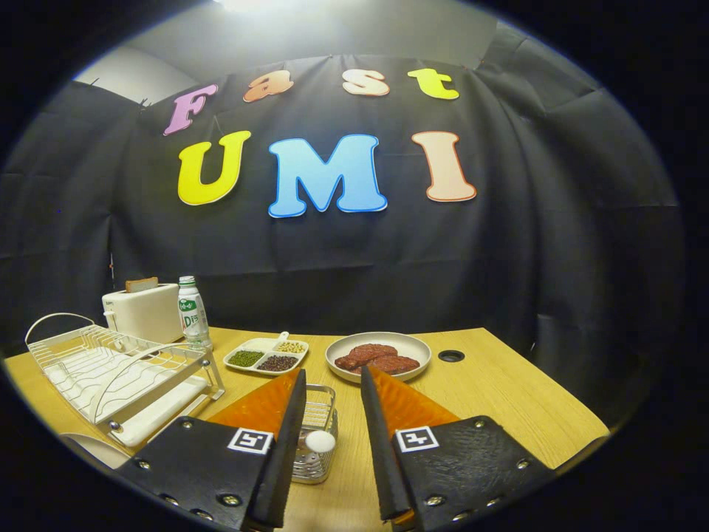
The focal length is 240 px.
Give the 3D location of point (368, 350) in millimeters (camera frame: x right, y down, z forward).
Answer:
(29, 184, 436)

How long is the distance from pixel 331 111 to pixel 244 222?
51.2 centimetres

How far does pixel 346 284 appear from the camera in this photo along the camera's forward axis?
0.660 metres

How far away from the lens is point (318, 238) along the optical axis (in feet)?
2.164

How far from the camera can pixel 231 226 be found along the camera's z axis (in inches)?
25.87

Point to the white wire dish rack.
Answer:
(117, 366)

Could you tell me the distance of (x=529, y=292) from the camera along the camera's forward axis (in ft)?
1.969

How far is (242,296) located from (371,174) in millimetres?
561

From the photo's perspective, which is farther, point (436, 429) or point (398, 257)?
point (398, 257)

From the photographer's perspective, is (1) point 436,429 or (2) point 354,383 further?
(2) point 354,383

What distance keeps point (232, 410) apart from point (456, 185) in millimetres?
759

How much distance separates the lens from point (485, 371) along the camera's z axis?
0.332 m

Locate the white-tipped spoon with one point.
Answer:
(320,441)

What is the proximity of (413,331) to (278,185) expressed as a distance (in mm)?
626

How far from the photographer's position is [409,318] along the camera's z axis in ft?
2.153

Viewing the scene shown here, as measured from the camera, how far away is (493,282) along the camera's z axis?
0.644 metres

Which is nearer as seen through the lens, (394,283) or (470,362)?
(470,362)

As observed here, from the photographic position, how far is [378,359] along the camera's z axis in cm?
39.5

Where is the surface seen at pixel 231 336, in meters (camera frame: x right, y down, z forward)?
(-0.323, 0.212, 0.555)
